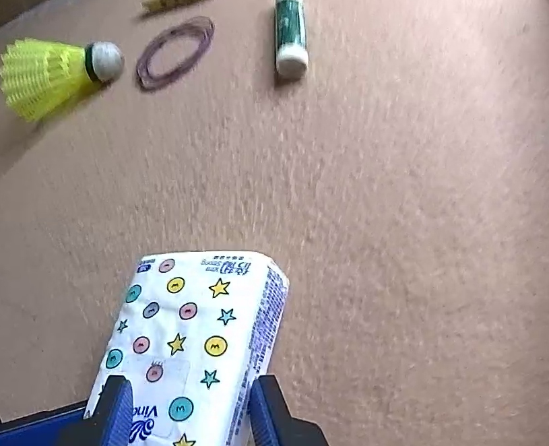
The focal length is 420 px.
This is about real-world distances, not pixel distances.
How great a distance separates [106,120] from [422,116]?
7.14 inches

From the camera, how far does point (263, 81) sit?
0.205 meters

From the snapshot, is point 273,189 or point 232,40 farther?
point 232,40

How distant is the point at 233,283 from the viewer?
126 mm

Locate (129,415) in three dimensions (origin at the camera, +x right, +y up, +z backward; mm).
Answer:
(-39, -53, -101)

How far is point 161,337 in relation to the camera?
0.122m

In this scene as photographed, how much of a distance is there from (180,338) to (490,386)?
104 mm

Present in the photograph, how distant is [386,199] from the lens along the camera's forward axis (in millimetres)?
158

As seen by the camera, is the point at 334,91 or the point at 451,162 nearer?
the point at 451,162

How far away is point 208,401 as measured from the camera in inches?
4.11

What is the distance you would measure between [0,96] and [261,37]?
27.4cm

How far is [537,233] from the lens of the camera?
13.2 cm

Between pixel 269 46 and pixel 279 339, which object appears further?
pixel 269 46

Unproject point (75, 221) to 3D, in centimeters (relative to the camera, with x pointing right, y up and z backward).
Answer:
(-10.9, 0.3, -21.1)

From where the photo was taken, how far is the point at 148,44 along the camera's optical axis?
0.847 feet

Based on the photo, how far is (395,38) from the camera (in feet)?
0.623

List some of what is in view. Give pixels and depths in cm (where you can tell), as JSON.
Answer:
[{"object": "yellow shuttlecock", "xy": [52, 72], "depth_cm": 23.3}, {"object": "purple rubber band", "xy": [174, 45]}, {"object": "tissue pack", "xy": [194, 352], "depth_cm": 11.5}, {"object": "green glue stick", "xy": [289, 28], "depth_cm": 19.6}]
